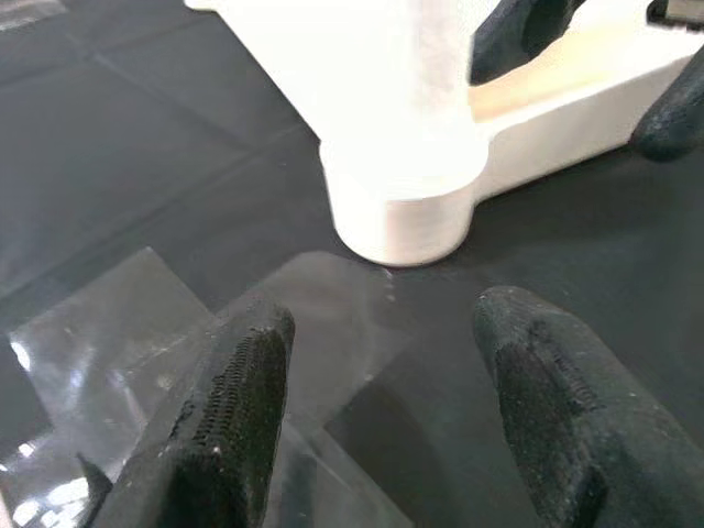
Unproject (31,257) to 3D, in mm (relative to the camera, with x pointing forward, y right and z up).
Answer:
(189, -138, 4)

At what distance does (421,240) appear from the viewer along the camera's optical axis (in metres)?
0.17

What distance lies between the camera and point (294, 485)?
4.99 inches

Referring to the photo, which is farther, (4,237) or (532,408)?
(4,237)

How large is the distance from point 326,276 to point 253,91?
0.16m

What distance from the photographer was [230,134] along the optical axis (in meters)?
0.25

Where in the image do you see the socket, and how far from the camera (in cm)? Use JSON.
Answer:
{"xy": [402, 198], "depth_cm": 15.6}

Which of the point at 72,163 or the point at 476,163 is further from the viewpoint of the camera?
the point at 72,163

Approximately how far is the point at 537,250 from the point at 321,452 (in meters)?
0.12

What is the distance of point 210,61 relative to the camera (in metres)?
0.31

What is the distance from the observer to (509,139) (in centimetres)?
18.4

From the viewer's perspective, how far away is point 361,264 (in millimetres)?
184

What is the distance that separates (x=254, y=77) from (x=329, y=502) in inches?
10.33

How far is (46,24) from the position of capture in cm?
35.8

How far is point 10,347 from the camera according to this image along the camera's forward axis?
0.522 feet

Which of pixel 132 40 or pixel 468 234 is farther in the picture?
pixel 132 40

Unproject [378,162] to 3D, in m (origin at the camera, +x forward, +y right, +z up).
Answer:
(0.157, 0.008, 0.037)

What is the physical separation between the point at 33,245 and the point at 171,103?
124 mm
